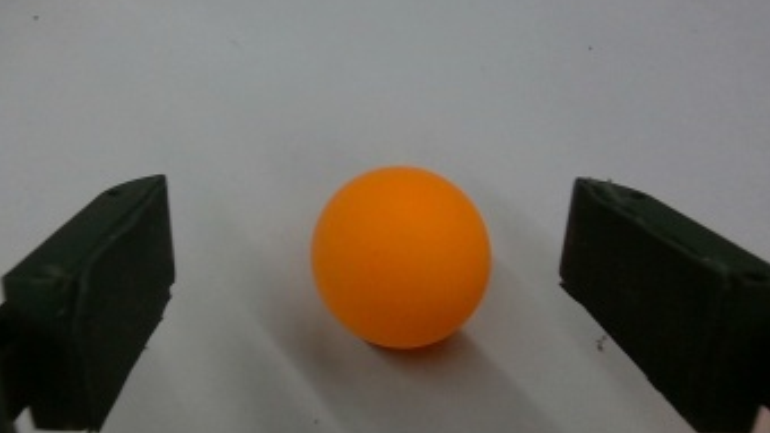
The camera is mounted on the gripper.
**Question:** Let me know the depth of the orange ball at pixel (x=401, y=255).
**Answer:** It's about 9.5 cm away.

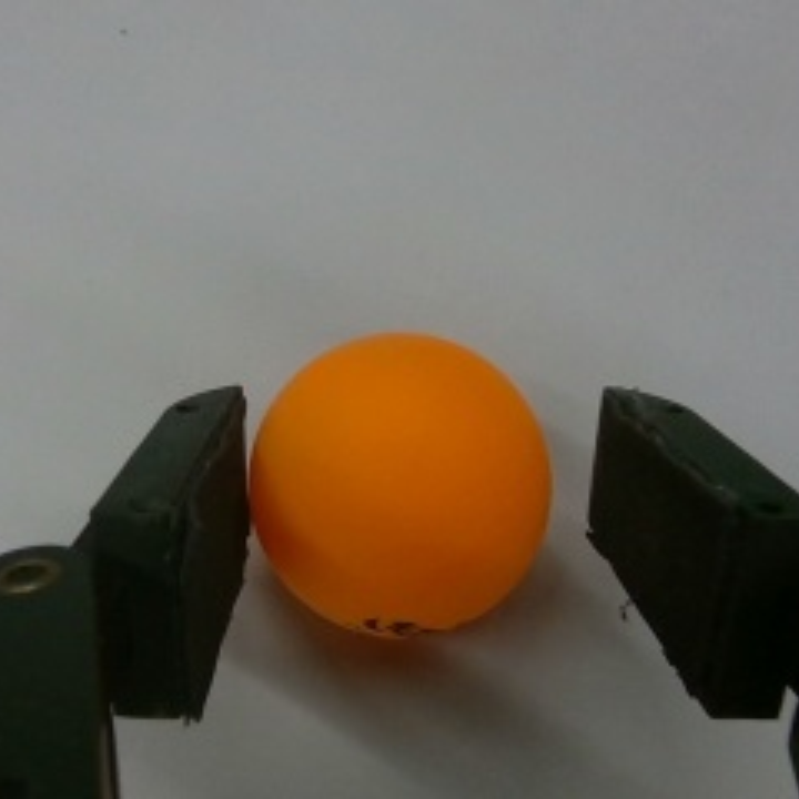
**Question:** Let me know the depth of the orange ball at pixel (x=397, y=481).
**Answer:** It's about 8.1 cm away.

